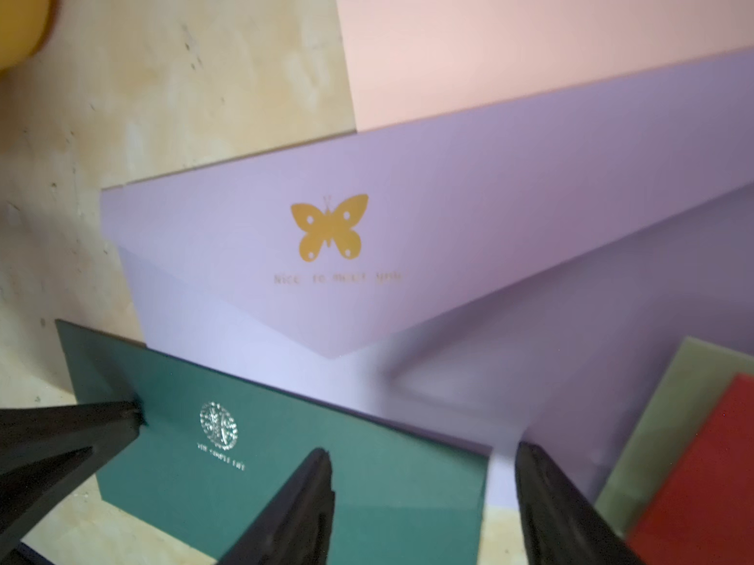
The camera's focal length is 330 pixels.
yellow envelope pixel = not found
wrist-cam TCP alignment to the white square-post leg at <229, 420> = not found
